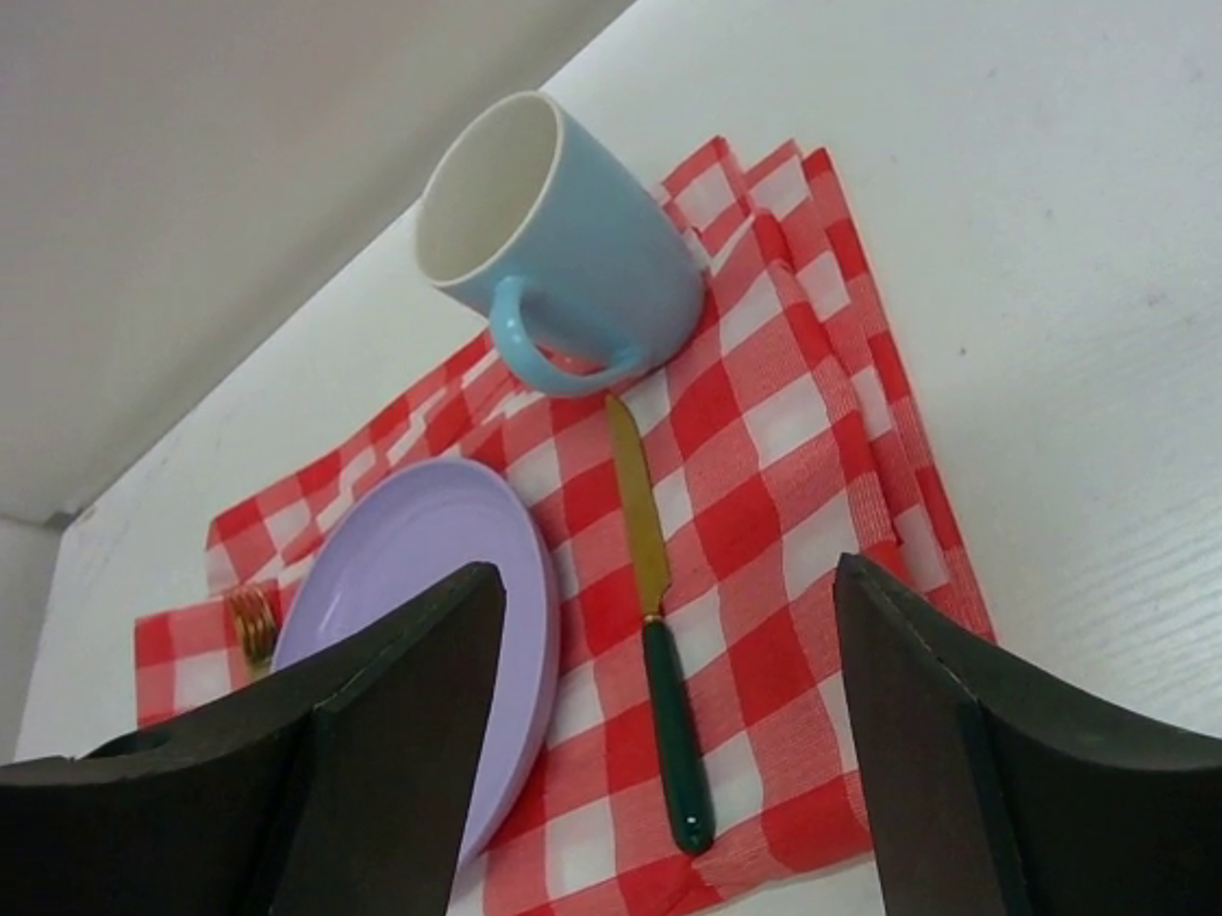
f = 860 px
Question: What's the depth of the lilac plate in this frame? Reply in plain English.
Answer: About 414 millimeters from the camera.

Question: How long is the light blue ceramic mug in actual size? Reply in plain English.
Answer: Roughly 117 millimeters.

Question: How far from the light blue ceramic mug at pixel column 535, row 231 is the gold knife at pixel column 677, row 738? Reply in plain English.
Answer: Best guess: 176 millimeters.

